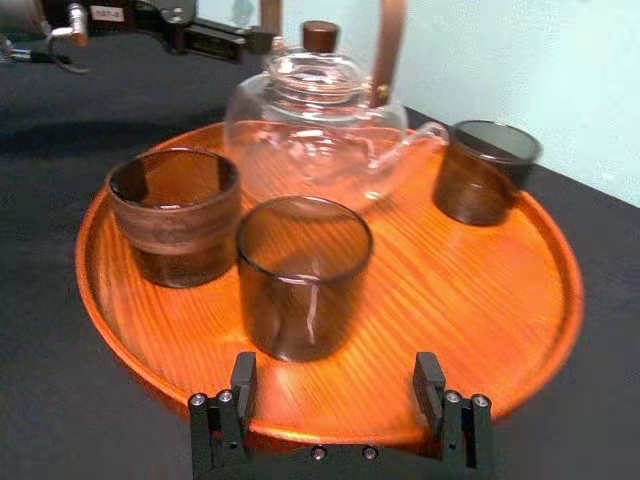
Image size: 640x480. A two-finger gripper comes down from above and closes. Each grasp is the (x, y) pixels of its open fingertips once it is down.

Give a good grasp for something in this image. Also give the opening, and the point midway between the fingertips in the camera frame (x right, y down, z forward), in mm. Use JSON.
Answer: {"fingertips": [[217, 270], [384, 283]], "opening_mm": 87, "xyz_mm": [-11, 16, 205]}

